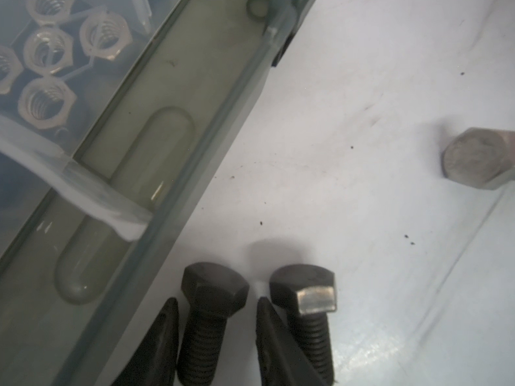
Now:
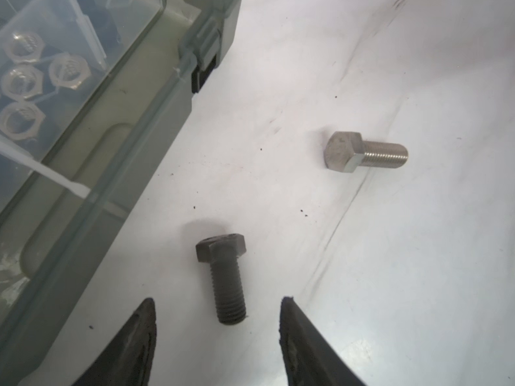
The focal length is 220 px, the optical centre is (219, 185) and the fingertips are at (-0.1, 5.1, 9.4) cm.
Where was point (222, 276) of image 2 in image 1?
[309, 334]
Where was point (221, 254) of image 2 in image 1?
[310, 307]
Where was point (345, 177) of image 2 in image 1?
[472, 192]
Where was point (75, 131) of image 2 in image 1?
[113, 115]
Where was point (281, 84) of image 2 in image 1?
[382, 54]
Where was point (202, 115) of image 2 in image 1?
[272, 97]
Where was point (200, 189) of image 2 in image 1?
[268, 199]
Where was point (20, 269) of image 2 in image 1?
[55, 287]
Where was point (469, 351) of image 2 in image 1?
out of view
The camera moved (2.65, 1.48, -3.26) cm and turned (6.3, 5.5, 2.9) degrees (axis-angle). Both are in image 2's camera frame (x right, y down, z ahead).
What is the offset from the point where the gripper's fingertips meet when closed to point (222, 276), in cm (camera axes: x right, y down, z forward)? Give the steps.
Same point in image 1: (309, 334)
Lens distortion: small
Corrected for the turn = (309, 334) rotated by (-6.3, -5.5, -2.9) degrees = (300, 361)
Disparity in y = 361 - 276 = 85 px
Pixels from centre = 361 - 185 = 176 px
Depth = (focal length · move down - pixels from centre · move ahead) / disparity = (220 · 1.48 - 176 · (-3.26)) / 85 = (325.6 - (-573.76)) / 85 = 899.36 / 85 = 10.6 cm
Right of the camera ≈ 0.2 cm
Down from the camera ≈ 4.1 cm
Offset = (right, down, depth) - fingertips = (0.2, 4.1, 10.6) - (-0.1, 5.1, 9.4) = (0.3, -1.0, 1.2) cm
Would closing now pinch that exact spot? no
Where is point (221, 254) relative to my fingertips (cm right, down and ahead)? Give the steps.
Same point in image 1: (310, 307)
Lens distortion: small
Corrected for the turn = (310, 307) rotated by (-6.3, -5.5, -2.9) degrees = (298, 331)
Disparity in x = 298 - 221 = 77 px
Pixels from centre = 298 - 219 = 79 px
Depth = (focal length · move right - pixels from centre · move ahead) / disparity = (220 · 2.65 - 79 · (-3.26)) / 77 = (583 - (-257.54)) / 77 = 840.54 / 77 = 10.9 cm
Right of the camera ≈ 0.1 cm
Down from the camera ≈ 3.2 cm
Offset = (right, down, depth) - fingertips = (0.1, 3.2, 10.9) - (-0.1, 5.1, 9.4) = (0.2, -1.9, 1.5) cm
Would closing now pinch that exact spot? no
